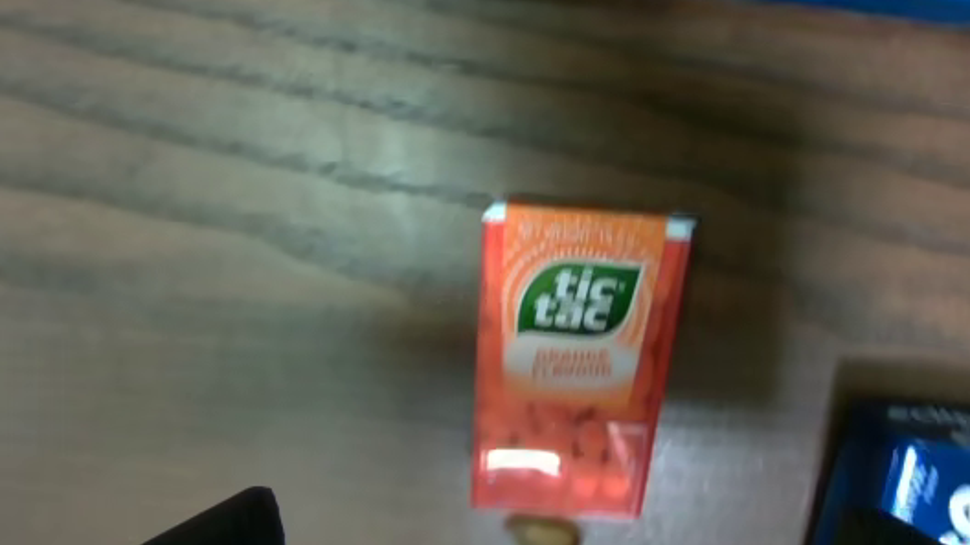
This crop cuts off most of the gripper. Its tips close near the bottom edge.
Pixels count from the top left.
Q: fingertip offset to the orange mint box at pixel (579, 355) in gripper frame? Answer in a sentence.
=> To touch the orange mint box at pixel (579, 355), the robot must shift its gripper 0.5 cm to the right, 1.5 cm up and 3.1 cm forward.
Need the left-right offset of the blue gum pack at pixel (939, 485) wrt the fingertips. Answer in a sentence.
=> The arm's lateral step to align the jaws with the blue gum pack at pixel (939, 485) is 7.6 cm to the right.
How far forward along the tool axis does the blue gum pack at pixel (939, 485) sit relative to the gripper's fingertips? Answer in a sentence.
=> The along-axis distance from the fingertips to the blue gum pack at pixel (939, 485) works out to 2.2 cm.
